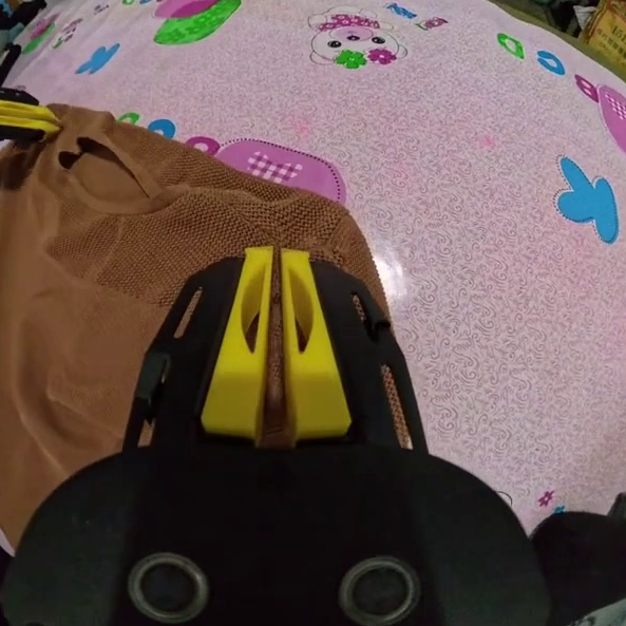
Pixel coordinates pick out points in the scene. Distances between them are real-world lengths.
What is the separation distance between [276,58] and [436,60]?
0.532ft

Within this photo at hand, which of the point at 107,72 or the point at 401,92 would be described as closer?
the point at 401,92

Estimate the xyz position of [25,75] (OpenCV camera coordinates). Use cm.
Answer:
(-58.9, -45.5, 27.7)

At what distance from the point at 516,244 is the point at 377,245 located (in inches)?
4.19

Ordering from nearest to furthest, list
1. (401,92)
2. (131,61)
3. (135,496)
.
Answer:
(135,496)
(401,92)
(131,61)

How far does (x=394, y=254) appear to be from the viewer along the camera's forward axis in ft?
0.635

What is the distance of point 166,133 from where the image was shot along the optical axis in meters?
0.217

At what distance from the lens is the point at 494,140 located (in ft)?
0.644

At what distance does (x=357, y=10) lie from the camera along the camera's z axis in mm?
221

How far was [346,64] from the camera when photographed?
0.699ft

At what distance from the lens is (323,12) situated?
0.224 meters

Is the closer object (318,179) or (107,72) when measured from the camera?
(318,179)

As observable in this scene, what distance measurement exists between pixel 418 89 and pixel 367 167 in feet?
0.335

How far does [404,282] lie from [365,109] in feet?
0.484

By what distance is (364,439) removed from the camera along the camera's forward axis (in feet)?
0.216

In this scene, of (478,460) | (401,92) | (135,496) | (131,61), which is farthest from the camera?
(131,61)

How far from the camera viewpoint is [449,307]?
18.7 cm

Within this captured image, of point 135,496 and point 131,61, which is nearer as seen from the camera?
point 135,496

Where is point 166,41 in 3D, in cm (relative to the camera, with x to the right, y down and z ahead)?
(-17.8, -33.4, 23.5)

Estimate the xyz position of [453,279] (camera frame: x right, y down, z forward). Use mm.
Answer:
(94, -19, 189)

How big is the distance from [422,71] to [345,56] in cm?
7.7

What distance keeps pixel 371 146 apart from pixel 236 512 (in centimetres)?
23.2

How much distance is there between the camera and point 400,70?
20.9 centimetres
